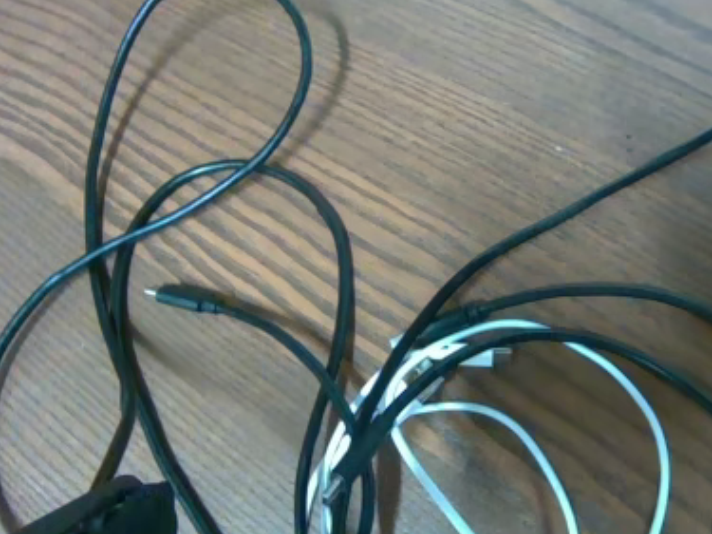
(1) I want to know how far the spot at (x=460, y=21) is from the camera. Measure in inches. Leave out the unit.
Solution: 11.7
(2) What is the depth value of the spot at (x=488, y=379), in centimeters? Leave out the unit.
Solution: 22.7
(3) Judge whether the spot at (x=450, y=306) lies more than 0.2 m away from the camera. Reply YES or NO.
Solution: YES
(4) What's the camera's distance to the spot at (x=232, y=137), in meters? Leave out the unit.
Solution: 0.300
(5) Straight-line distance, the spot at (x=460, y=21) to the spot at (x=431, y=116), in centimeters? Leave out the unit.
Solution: 5.6
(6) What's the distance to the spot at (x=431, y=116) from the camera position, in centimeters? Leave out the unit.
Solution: 28.0
